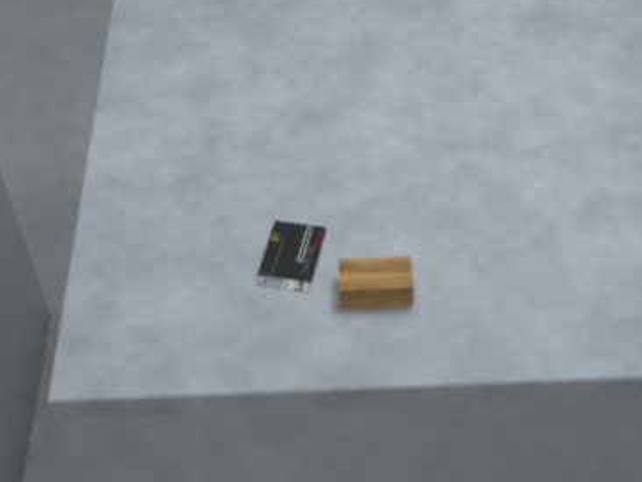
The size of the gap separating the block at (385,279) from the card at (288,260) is 2.5 cm.
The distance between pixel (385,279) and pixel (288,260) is 10.9 cm.
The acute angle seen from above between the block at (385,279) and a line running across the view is 1 degree.
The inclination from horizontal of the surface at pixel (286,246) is 0 degrees.
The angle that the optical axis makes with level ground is 47 degrees.
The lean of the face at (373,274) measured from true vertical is 90 degrees.
